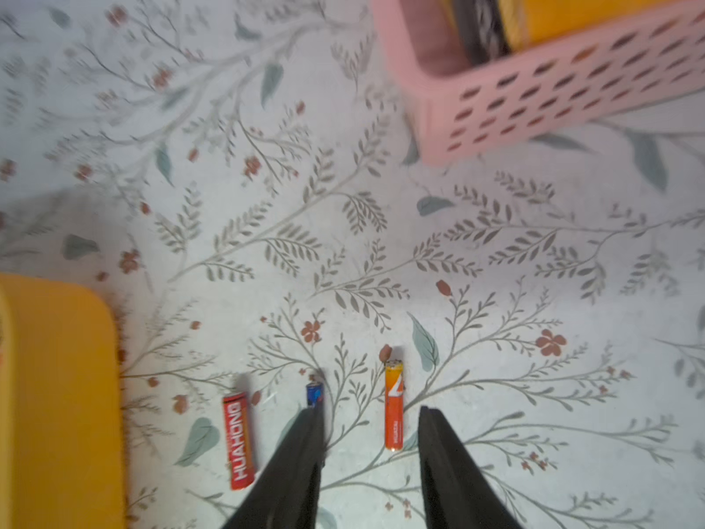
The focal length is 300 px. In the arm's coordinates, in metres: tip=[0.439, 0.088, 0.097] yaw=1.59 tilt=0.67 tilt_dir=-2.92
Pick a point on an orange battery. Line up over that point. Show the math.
Orange battery: pixel (394, 406)
Going straight down, the gripper lands at: (391, 382)
Gap right in the image: about 0.002 m
Gap up in the image: about -0.012 m
Image right, in the arm's axes = (cos(yaw), sin(yaw)) = (cos(1.59), sin(1.59)) = (-0.019, 1.000)
Image up, in the arm's axes = (-sin(yaw), cos(yaw)) = (-1.000, -0.019)
Move = gap right * image right + gap up * image up = 0.002 * (-0.019, 1.000) + (-0.012) * (-1.000, -0.019) = (0.012, 0.002) m
New position = tip + move = (0.439, 0.088) + (0.012, 0.002) = (0.451, 0.090) m
Length of the move = sqrt(0.012^2 + 0.002^2) = 0.012 m
Lined up already (within 0.02 m)? 0.012 < 0.02, so yes
